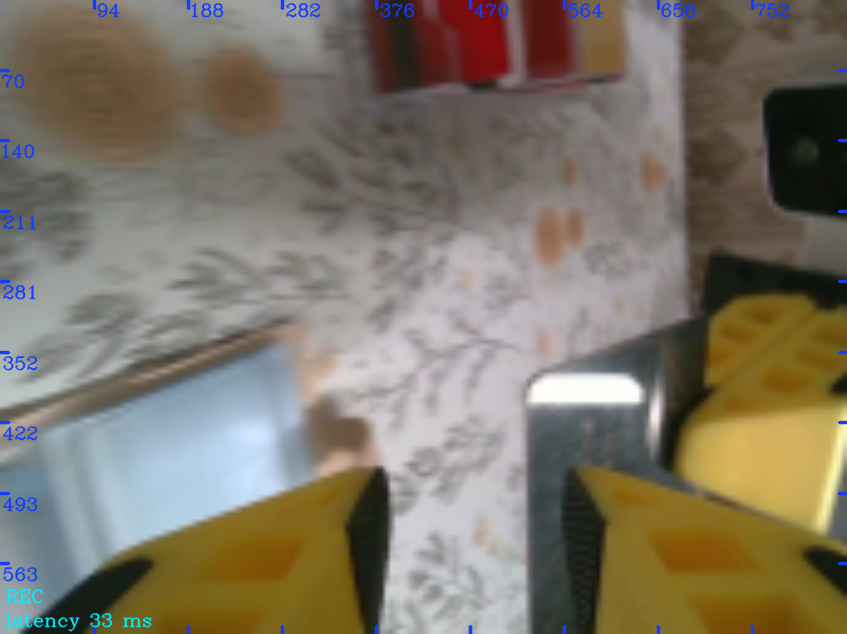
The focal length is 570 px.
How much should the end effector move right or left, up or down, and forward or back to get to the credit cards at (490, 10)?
right by 7 mm, up by 73 mm and forward by 160 mm

